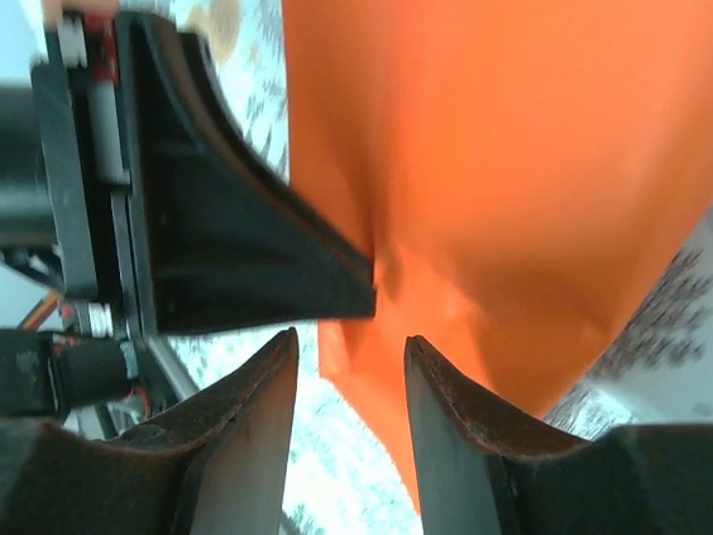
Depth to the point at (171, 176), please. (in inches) 6.2 inches
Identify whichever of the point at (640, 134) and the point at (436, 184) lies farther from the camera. The point at (436, 184)
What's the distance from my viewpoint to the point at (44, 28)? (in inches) 5.1 inches
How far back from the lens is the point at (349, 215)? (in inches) 8.3 inches
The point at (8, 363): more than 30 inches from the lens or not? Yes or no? No
